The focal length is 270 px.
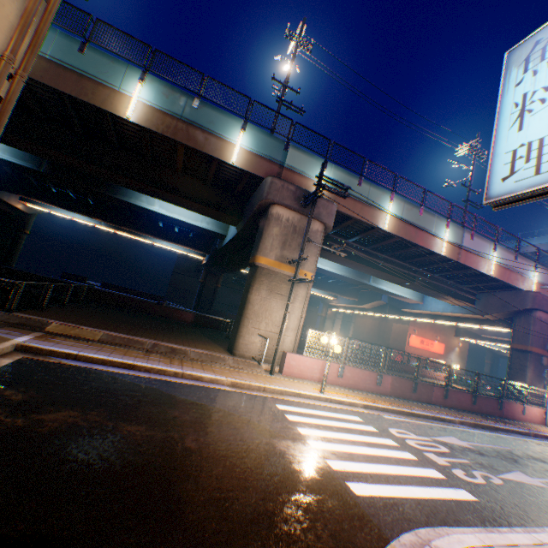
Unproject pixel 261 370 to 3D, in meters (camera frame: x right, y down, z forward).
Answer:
(-0.53, 4.10, 11.66)

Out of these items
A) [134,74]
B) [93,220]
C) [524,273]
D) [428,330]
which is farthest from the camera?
[428,330]

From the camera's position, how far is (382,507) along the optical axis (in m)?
4.61

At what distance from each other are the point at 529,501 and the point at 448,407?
965cm

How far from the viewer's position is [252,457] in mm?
5102

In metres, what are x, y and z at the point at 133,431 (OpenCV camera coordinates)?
(-2.54, 2.83, 4.94)

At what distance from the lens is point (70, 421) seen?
4727 mm

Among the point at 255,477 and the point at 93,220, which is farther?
the point at 93,220

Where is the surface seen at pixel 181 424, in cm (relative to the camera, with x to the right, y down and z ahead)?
(-192, 311, 567)

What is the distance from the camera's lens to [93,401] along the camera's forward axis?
5680 mm

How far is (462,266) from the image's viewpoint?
814 inches

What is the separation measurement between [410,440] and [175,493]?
768 cm

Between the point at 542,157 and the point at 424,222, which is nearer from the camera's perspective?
the point at 542,157

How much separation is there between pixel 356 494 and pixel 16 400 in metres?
6.30

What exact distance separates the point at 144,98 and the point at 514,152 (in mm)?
14341

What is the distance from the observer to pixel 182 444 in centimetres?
492

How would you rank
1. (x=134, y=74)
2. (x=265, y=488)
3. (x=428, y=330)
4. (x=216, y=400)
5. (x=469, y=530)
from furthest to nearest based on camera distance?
(x=428, y=330) > (x=134, y=74) > (x=216, y=400) > (x=469, y=530) > (x=265, y=488)

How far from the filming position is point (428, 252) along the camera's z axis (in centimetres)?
1959

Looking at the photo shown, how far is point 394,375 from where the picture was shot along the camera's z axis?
14.6 meters

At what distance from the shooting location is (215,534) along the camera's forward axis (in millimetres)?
3207

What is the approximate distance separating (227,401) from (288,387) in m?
3.23

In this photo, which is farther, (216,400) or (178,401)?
(216,400)

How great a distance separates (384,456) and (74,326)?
10778 millimetres
